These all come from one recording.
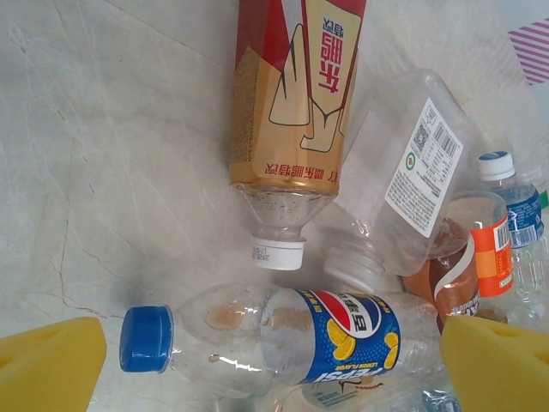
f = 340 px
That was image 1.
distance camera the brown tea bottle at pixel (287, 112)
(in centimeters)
16.9
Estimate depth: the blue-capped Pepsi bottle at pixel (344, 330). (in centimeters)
20.1
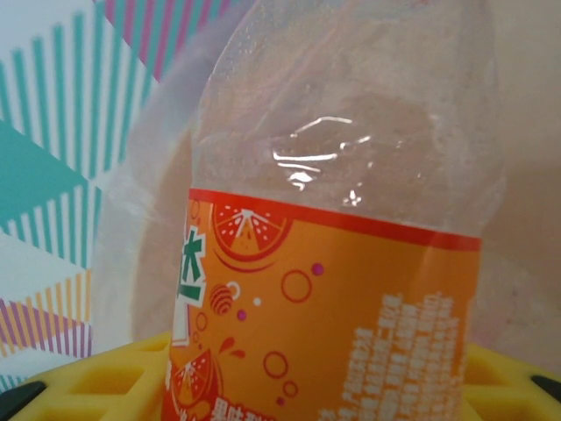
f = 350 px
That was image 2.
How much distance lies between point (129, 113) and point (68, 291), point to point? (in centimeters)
23.3
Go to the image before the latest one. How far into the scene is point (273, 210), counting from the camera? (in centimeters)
18.5
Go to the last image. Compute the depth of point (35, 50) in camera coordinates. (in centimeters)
17.1
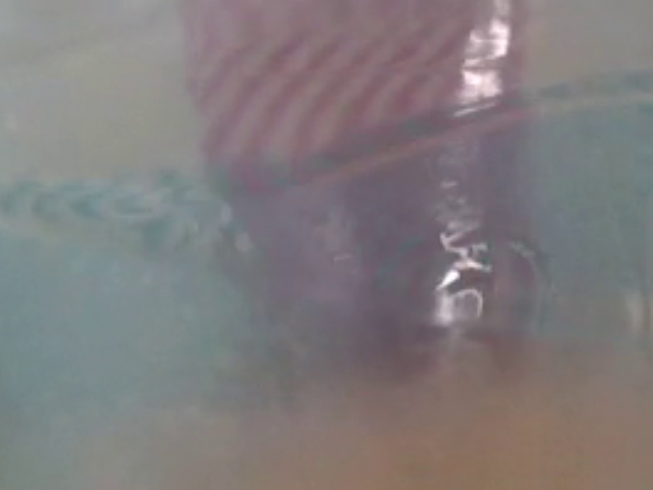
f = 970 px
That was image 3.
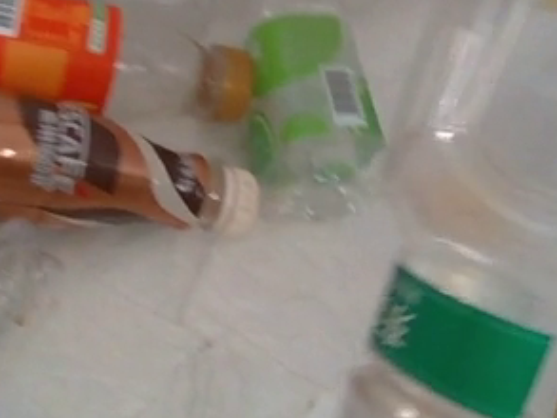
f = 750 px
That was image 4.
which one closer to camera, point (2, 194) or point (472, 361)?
point (472, 361)
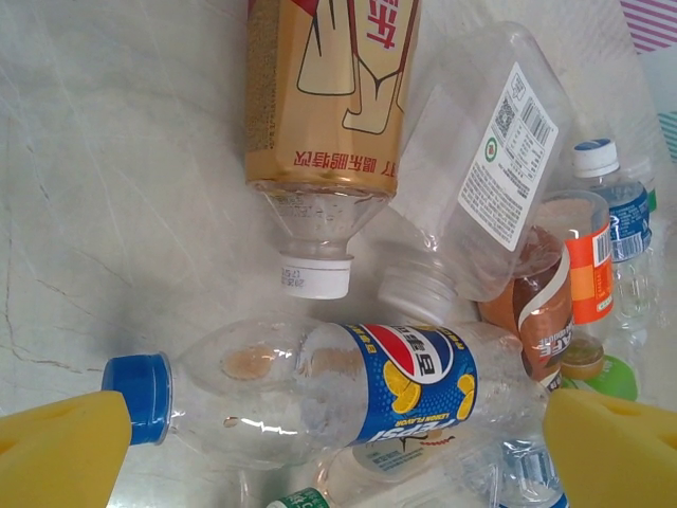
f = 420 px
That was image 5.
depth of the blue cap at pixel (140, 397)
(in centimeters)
13.7
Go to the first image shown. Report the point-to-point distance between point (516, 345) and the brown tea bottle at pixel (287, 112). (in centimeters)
13.2
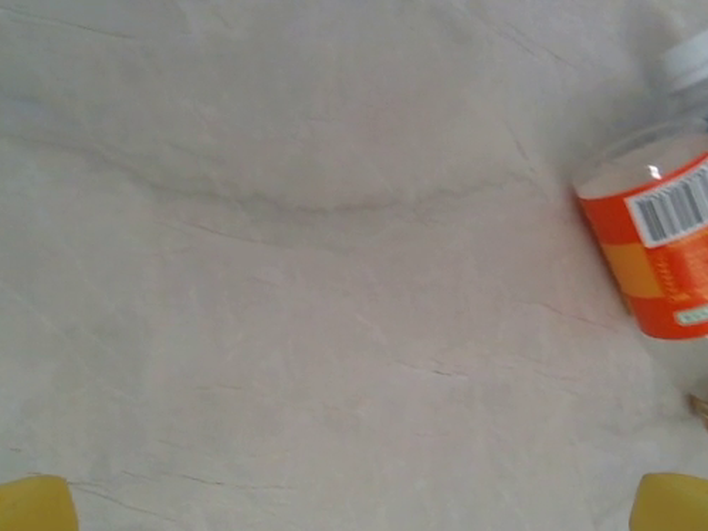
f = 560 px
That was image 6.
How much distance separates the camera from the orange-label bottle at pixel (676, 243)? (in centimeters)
23.7
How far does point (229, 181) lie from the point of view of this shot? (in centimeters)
21.3
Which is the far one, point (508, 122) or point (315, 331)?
point (508, 122)
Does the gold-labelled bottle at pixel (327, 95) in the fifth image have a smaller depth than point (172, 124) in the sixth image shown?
yep
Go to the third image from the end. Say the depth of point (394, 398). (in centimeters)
15.0
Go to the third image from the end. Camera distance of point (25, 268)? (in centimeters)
33.5
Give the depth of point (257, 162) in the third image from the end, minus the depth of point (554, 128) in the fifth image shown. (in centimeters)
13.1
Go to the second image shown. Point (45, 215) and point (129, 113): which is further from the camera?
point (45, 215)
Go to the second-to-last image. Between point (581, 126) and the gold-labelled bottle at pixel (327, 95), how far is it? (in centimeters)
32.3
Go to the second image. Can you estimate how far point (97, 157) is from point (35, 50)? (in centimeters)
7.4
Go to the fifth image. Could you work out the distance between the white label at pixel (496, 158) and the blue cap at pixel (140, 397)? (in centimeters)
19.9
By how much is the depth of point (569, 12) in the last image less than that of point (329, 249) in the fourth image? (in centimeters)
9.9
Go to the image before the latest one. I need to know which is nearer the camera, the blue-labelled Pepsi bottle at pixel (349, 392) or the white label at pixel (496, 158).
blue-labelled Pepsi bottle
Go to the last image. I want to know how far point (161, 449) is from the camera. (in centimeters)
19.0
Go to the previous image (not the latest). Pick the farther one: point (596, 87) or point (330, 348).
point (596, 87)
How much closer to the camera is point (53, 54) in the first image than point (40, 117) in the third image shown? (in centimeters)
8.2
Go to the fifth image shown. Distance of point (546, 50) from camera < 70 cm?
yep
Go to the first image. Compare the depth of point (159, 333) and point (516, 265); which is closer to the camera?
point (159, 333)
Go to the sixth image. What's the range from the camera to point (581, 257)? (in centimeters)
27.9
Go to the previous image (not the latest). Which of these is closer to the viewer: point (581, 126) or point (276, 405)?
point (276, 405)
